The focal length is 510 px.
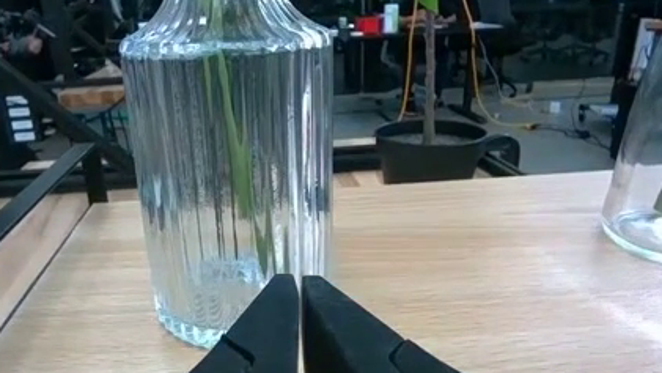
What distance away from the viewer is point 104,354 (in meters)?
0.366

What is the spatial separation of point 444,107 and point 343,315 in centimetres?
497.8

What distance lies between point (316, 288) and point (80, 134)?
0.681 meters

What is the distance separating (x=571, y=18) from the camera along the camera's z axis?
485.5 centimetres

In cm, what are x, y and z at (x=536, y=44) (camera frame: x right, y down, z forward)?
(183.0, -126.8, 497.0)

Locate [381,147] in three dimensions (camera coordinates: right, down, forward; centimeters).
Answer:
(5.4, -4.3, 58.8)

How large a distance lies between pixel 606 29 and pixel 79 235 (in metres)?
5.226

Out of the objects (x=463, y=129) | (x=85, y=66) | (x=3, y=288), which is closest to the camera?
(x=3, y=288)

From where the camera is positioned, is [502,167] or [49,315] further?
[502,167]

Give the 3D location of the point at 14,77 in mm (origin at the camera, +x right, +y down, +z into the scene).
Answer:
(-418, -145, 636)

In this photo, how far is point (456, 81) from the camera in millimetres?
5015

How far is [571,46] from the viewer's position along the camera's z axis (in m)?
4.949

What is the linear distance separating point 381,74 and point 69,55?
3537 millimetres

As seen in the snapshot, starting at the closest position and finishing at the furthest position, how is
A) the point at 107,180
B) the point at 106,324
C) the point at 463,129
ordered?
the point at 106,324 → the point at 463,129 → the point at 107,180

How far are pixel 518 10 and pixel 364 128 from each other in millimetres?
1866

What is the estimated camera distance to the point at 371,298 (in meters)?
0.438

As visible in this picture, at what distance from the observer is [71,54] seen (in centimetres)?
182.0

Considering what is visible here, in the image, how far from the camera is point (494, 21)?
4894 mm

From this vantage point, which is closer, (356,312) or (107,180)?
(356,312)

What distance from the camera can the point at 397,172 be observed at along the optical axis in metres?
0.579

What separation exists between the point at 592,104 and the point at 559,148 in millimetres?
937

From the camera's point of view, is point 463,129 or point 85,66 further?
point 85,66

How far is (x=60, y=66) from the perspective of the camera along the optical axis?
1778mm
